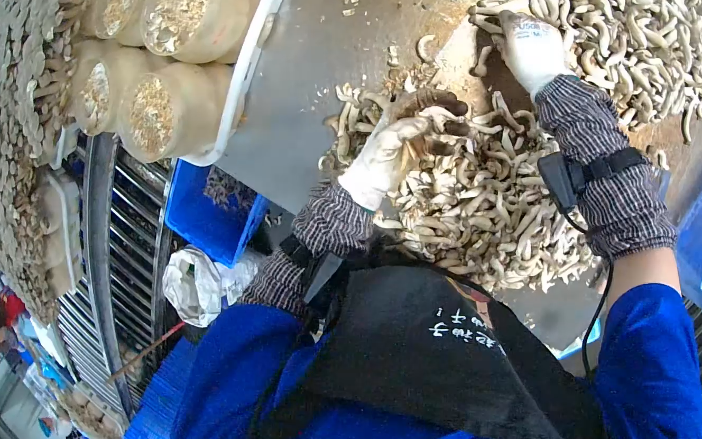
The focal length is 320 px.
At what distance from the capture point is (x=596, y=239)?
0.915 ft

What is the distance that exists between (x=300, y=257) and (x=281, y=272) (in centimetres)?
3.0

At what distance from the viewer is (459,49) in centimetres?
42.0

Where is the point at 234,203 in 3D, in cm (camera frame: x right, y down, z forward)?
(-55.3, -7.2, 145.2)

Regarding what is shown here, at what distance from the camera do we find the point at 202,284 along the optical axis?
3.872 feet

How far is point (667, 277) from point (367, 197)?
36.0 centimetres

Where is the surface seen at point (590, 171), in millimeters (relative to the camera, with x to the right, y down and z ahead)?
(257, -53, 278)

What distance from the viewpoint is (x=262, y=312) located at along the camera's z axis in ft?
1.12

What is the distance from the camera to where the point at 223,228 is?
4.679ft

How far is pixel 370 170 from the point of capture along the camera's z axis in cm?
37.5

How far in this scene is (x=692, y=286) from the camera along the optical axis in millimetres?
399

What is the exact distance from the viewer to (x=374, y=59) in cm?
44.8

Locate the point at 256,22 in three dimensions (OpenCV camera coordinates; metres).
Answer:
(-0.144, -0.261, 0.372)

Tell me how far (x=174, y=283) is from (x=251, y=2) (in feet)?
3.97

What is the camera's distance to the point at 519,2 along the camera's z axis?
365 millimetres
